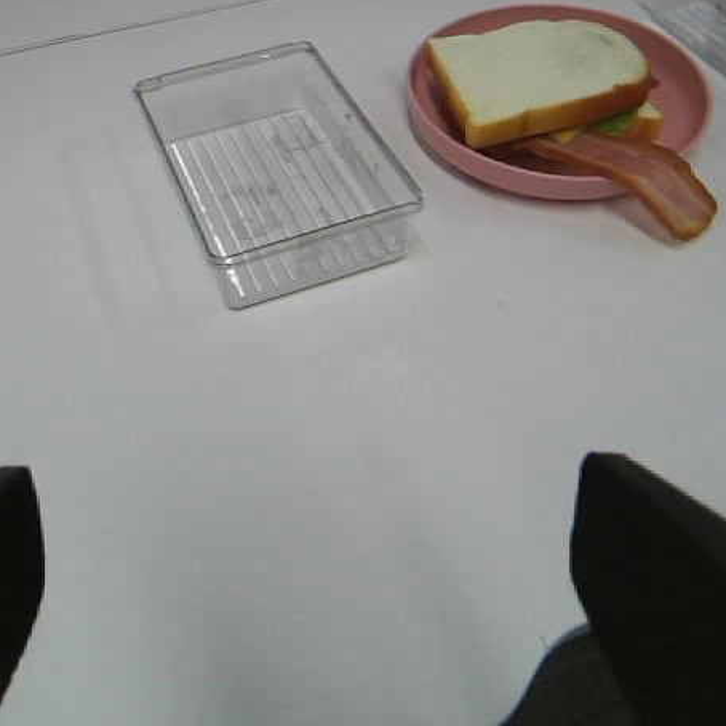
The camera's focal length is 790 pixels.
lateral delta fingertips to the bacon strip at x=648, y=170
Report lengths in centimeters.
Right: 21.9 cm

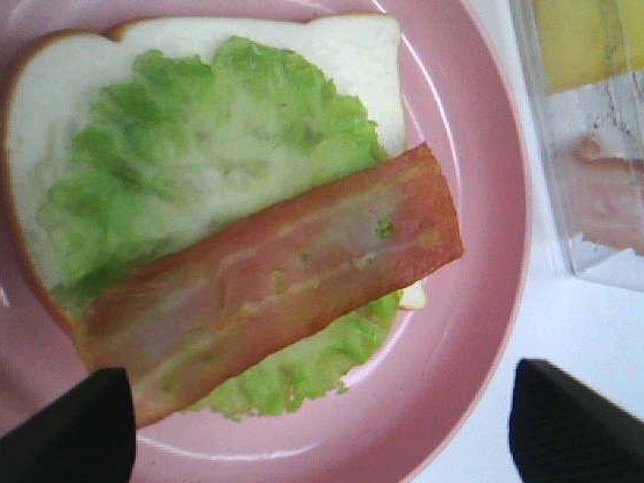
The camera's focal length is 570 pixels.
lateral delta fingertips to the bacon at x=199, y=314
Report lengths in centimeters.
Left: 3.3 cm

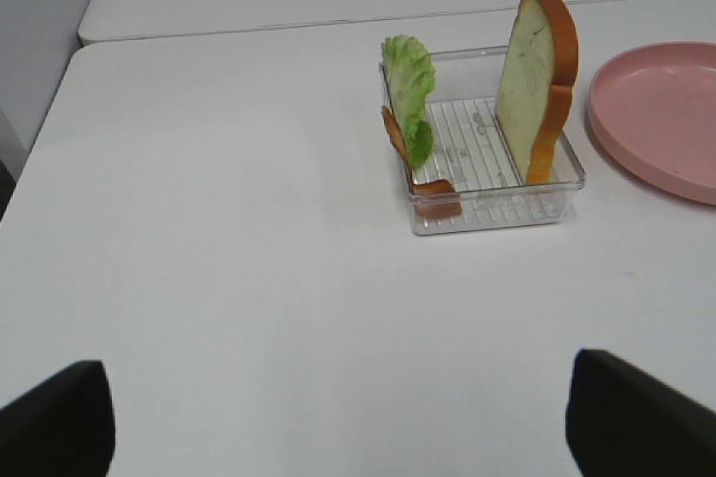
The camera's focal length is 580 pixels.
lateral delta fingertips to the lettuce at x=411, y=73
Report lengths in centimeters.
Right: 6.7 cm

